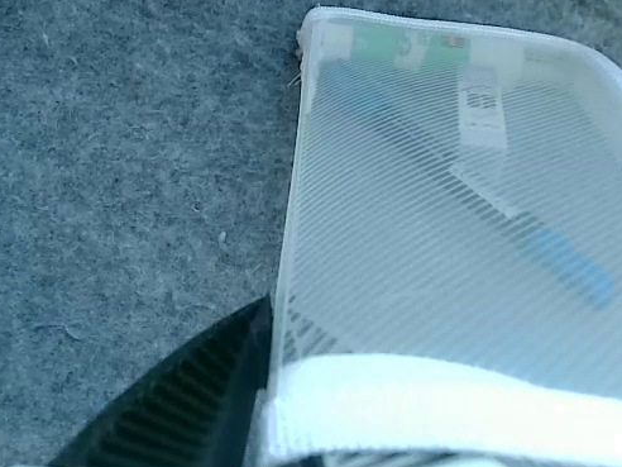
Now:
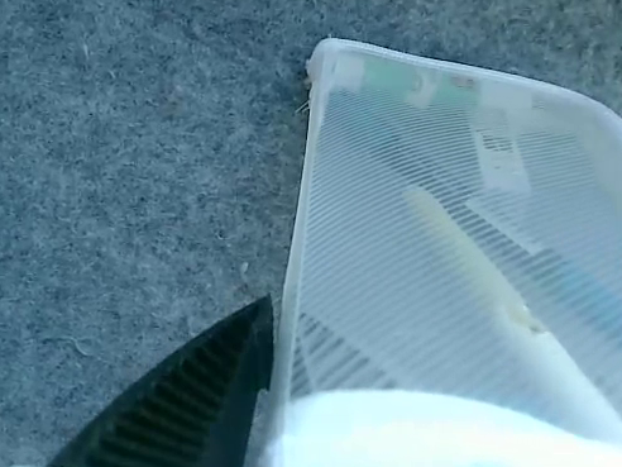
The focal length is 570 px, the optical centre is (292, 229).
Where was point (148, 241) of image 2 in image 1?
[126, 220]
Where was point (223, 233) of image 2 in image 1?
[199, 205]
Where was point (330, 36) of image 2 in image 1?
[285, 0]
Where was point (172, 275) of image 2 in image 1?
[153, 252]
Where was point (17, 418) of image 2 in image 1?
[17, 407]
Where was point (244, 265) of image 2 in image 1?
[222, 234]
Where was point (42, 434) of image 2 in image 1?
[43, 421]
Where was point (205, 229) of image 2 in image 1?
[181, 203]
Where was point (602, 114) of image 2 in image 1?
[562, 48]
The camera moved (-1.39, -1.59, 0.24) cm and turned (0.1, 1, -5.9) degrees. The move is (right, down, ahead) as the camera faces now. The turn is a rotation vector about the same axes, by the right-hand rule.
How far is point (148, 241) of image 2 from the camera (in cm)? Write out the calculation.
Same point in image 1: (126, 220)
Lens distortion: small
Corrected for the turn = (126, 220) rotated by (-0.1, -1, 5.9) degrees = (117, 203)
Parallax in y = 203 − 241 = -38 px
Pixels from centre = 203 − 229 = -26 px
Depth = (focal length × move down − pixels from centre × move ahead) ÷ parallax = (570 × (-1.59) − (-26) × 0.24) ÷ (-38) = (-906.3 − (-6.24)) ÷ (-38) = -900.06 ÷ (-38) = 23.7 cm
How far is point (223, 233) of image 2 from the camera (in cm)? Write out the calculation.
Same point in image 1: (199, 205)
Lens distortion: small
Corrected for the turn = (199, 205) rotated by (-0.1, -1, 5.9) degrees = (192, 196)
Parallax in y = 196 − 233 = -37 px
Pixels from centre = 196 − 229 = -33 px
Depth = (focal length × move down − pixels from centre × move ahead) ÷ parallax = (570 × (-1.59) − (-33) × 0.24) ÷ (-37) = (-906.3 − (-7.92)) ÷ (-37) = -898.38 ÷ (-37) = 24.3 cm
